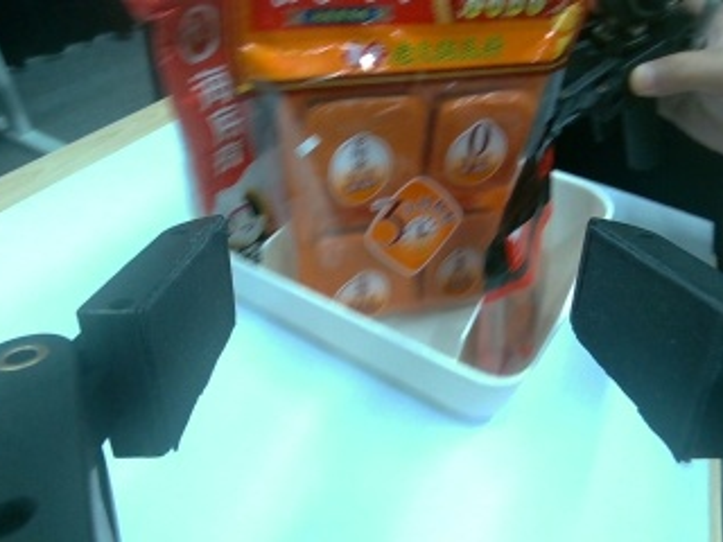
Input: Find the distance between the bin seen at (x=423, y=362) and the orange packet seen at (x=389, y=215). In meters, please.
Output: 0.082 m
Input: What is the depth value of the orange packet seen at (x=389, y=215)? In meters, please.
Output: 0.273 m
Input: Given pixel (x=204, y=461) and pixel (x=330, y=346), return the one closer to the camera.
Output: pixel (x=204, y=461)
Input: What distance is there between pixel (x=163, y=263) and pixel (x=416, y=488)? In meters, please.
Output: 0.208 m
Input: Kindly provide the distance between pixel (x=204, y=461) and pixel (x=719, y=382). In meters, please.
Output: 0.238 m
Input: Is distance camera to the bin seen at (x=423, y=362) smaller than 0.6 m? True or false?
Output: true
